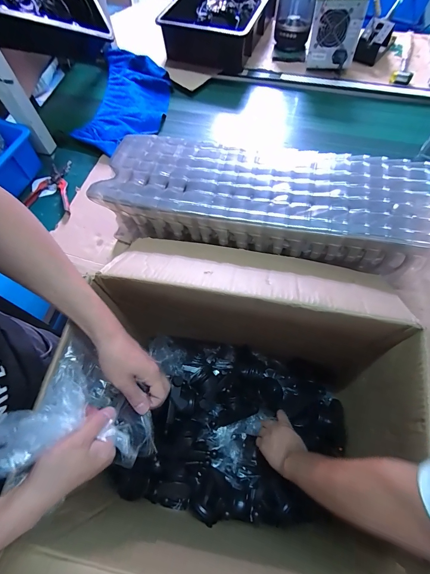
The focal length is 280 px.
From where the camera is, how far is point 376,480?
0.852ft

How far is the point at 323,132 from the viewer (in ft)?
2.447

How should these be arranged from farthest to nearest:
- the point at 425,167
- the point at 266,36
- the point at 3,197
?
1. the point at 266,36
2. the point at 425,167
3. the point at 3,197

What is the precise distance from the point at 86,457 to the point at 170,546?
0.193m

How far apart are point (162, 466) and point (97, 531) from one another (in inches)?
6.15

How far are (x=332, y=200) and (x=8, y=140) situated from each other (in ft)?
2.294

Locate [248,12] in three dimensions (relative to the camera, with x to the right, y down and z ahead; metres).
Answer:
(0.097, -0.764, 0.864)

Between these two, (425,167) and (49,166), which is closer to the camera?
(425,167)

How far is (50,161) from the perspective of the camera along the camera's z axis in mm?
722

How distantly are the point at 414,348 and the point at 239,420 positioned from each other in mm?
375

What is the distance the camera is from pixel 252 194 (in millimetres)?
491

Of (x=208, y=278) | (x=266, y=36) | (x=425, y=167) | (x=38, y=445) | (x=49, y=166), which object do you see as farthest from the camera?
(x=266, y=36)

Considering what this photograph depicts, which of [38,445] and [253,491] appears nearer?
[38,445]

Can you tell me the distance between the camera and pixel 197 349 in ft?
2.200

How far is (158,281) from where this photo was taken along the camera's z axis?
413mm

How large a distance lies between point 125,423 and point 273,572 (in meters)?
0.271

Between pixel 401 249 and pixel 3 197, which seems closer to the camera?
pixel 3 197

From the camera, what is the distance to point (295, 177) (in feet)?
1.637

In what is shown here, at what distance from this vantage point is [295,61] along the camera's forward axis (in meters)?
0.852

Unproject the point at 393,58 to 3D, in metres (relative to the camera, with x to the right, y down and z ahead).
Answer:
(0.484, -0.608, 0.806)

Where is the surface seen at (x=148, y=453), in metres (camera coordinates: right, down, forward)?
(-0.090, 0.229, 0.368)

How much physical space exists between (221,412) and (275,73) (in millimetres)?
906

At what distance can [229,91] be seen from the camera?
2.718 feet
